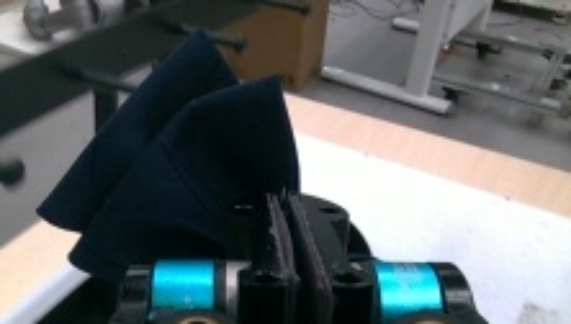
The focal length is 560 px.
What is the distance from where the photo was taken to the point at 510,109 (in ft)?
7.021

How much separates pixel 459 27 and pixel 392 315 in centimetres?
214.1

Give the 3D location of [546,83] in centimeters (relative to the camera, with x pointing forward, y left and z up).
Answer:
(215.0, -93.1, 27.5)

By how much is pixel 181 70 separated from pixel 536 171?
1.707ft

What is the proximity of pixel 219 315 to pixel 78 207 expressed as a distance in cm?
8.1

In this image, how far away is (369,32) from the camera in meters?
2.753

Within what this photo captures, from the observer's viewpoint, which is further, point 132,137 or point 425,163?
point 425,163

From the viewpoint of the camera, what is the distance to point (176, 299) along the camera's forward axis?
0.083m

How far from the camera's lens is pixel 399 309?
8.4 centimetres

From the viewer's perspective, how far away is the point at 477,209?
18.88 inches

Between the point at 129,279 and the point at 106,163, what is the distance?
0.056m

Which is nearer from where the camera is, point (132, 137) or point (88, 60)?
point (132, 137)

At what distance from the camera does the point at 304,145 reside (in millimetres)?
547

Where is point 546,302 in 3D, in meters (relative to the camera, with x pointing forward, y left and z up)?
(0.393, -0.177, -0.097)

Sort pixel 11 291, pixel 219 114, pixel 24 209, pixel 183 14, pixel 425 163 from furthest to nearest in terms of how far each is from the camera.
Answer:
pixel 24 209
pixel 425 163
pixel 11 291
pixel 183 14
pixel 219 114

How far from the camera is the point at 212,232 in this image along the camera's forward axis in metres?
0.127

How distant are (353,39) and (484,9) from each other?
0.559 meters

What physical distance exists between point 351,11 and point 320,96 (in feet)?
3.284

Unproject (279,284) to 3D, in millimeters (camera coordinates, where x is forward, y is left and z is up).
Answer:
(81, 1, -18)

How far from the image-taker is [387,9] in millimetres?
3076

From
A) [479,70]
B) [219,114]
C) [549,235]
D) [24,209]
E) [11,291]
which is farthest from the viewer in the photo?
[479,70]

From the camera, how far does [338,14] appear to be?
2.944 meters
